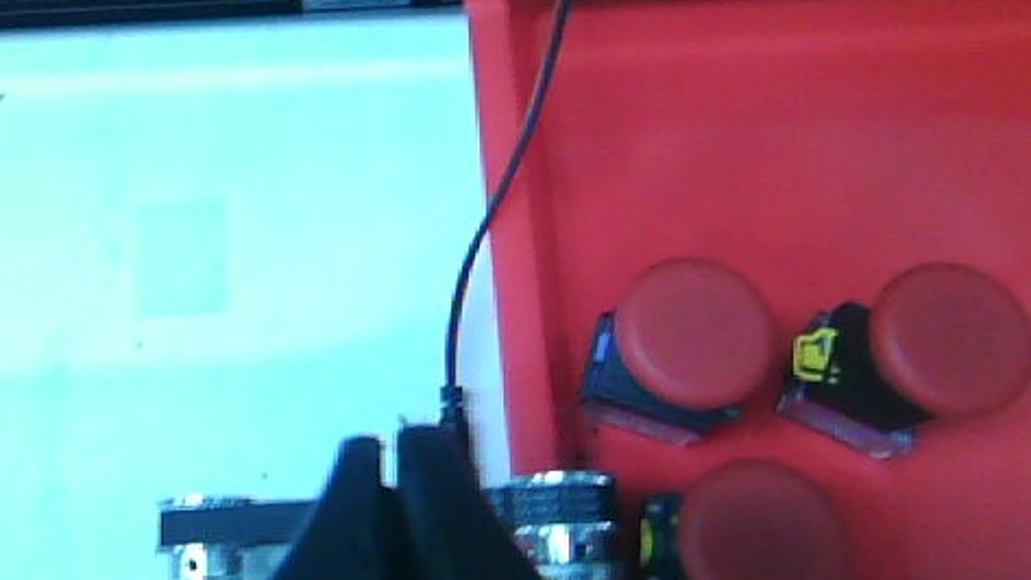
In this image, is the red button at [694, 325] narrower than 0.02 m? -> No.
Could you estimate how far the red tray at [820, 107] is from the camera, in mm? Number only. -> 358
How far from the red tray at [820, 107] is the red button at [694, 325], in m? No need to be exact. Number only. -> 0.14
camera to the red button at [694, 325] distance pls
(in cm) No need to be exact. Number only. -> 26
